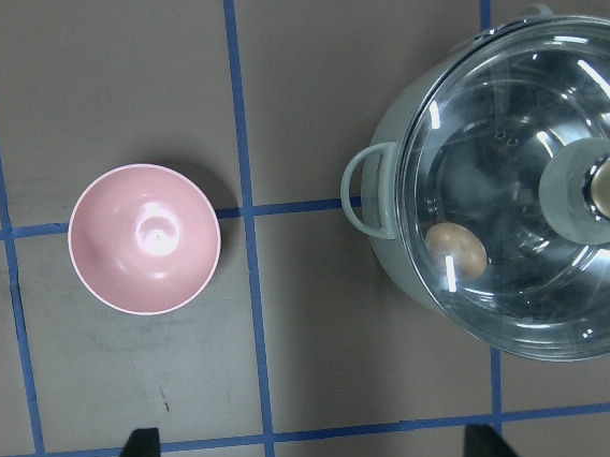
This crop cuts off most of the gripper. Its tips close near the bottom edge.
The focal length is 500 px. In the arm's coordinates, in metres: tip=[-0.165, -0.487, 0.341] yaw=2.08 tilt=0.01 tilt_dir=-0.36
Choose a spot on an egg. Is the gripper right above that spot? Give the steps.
Egg: pixel (449, 238)
Going straight down, the gripper lands at: (283, 278)
Gap right in the picture ≈ 0.139 m
Gap up in the picture ≈ 0.045 m
Picture right, in the arm's axes = (cos(yaw), sin(yaw)) = (cos(2.08), sin(2.08)) = (-0.487, 0.873)
Picture up, in the arm's axes = (-sin(yaw), cos(yaw)) = (-0.873, -0.487)
Move = gap right · picture right + gap up · picture up = 0.139 · (-0.487, 0.873) + 0.045 · (-0.873, -0.487) = (-0.107, 0.099) m
New position = tip + move = (-0.165, -0.487) + (-0.107, 0.099) = (-0.272, -0.388) m
Distance to move = √((-0.107)² + 0.099²) = 0.146 m
Lined up (within 0.02 m)? 0.146 ≥ 0.02, so no
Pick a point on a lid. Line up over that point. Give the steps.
Lid: pixel (504, 206)
Going straight down, the gripper lands at: (283, 278)
Gap right in the picture ≈ 0.200 m
Gap up in the picture ≈ 0.071 m
Picture right, in the arm's axes = (cos(yaw), sin(yaw)) = (cos(2.08), sin(2.08)) = (-0.487, 0.873)
Picture up, in the arm's axes = (-sin(yaw), cos(yaw)) = (-0.873, -0.487)
Move = gap right · picture right + gap up · picture up = 0.200 · (-0.487, 0.873) + 0.071 · (-0.873, -0.487) = (-0.159, 0.140) m
New position = tip + move = (-0.165, -0.487) + (-0.159, 0.140) = (-0.324, -0.347) m
Distance to move = √((-0.159)² + 0.140²) = 0.212 m
Lined up before moving (within 0.02 m)? 0.212 ≥ 0.02, so no
